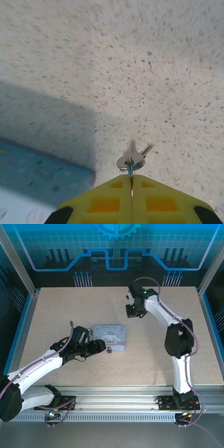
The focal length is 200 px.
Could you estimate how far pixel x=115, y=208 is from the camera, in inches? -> 3 inches
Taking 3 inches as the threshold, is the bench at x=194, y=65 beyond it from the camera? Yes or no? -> yes
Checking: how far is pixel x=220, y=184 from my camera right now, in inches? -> 7 inches
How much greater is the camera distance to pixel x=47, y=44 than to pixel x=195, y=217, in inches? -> 6 inches
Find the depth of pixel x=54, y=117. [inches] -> 8 inches
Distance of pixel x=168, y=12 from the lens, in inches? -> 7 inches
